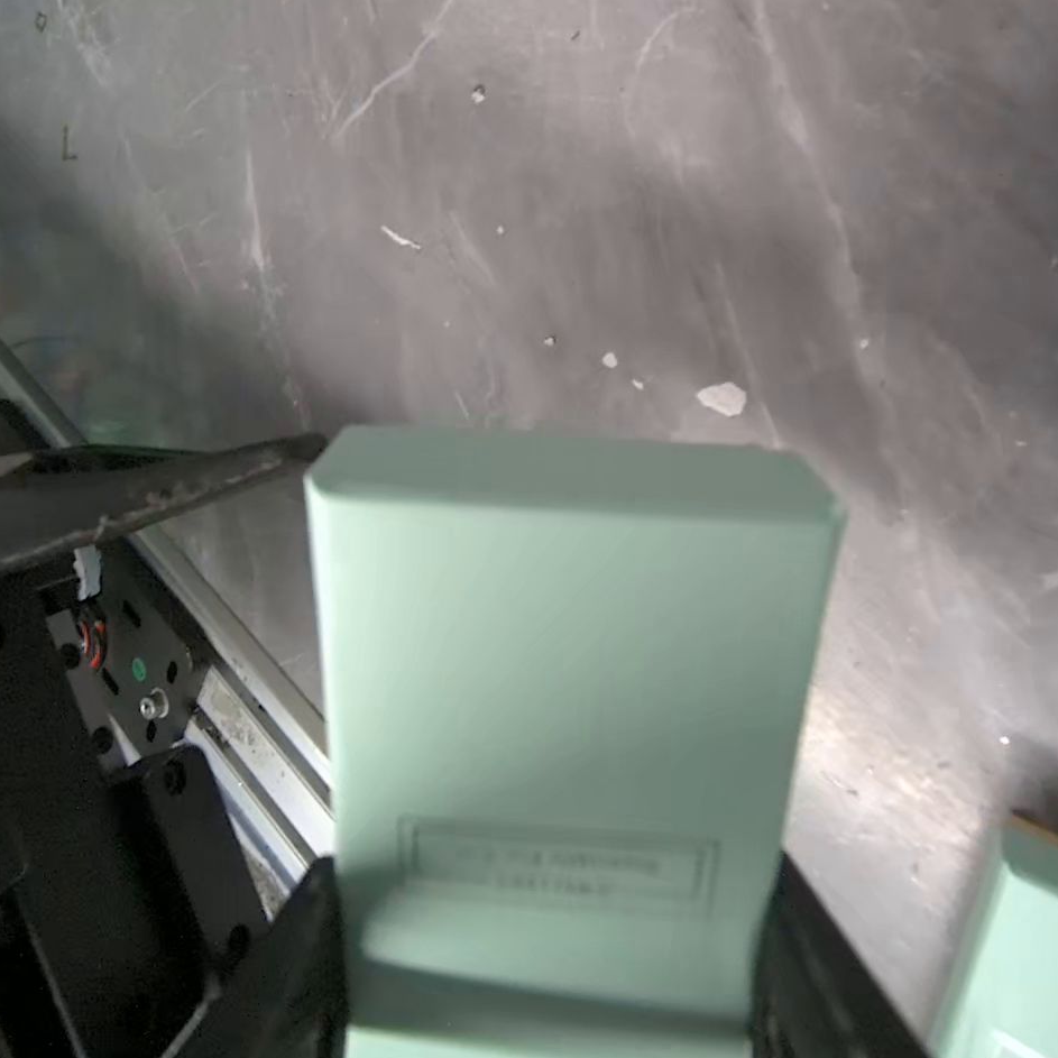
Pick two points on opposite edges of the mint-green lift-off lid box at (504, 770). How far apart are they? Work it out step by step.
Physical size ≈ 5.1 cm
Edges: (333, 758), (788, 790)
Size in the image = √((788 - 333)² + (790 - 758)²) = 456 px
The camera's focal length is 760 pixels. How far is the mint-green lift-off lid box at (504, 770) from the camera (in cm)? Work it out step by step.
Depth = focal length · physical size / size in the image = 760 · 5.1 / 456 = 8.5 cm
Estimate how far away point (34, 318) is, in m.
0.394
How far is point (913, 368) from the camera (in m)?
0.185
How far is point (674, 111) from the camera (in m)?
0.210
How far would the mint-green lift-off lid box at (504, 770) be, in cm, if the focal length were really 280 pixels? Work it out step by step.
Depth = focal length · physical size / size in the image = 280 · 5.1 / 456 = 3.1 cm
